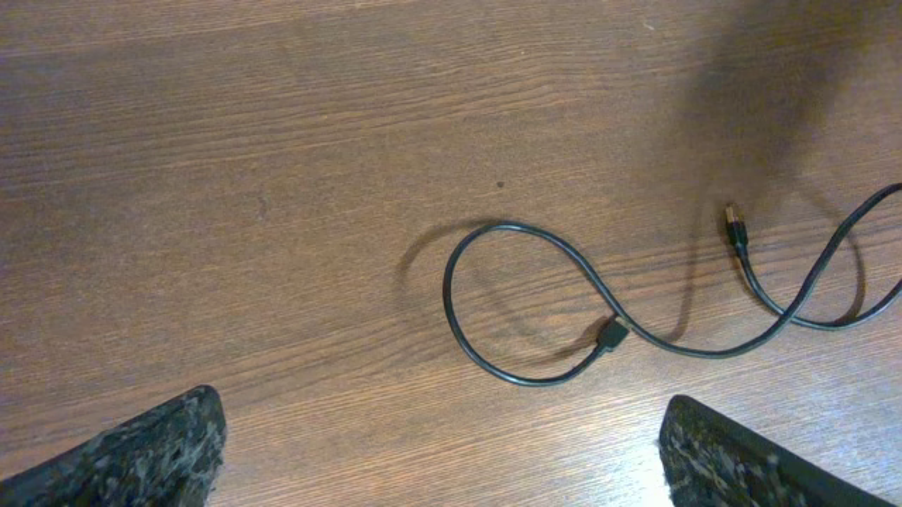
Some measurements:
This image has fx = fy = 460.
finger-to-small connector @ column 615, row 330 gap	26.7 cm.
